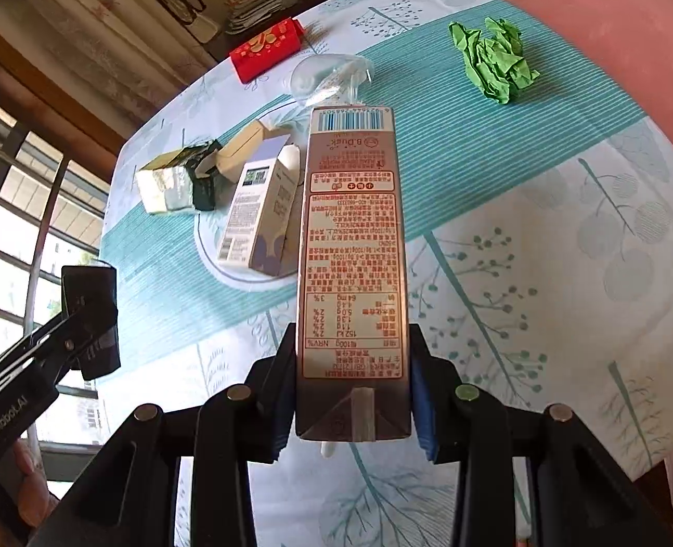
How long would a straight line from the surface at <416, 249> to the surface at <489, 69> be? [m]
0.152 meters
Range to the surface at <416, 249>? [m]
0.204 meters
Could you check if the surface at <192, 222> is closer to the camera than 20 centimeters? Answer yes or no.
no
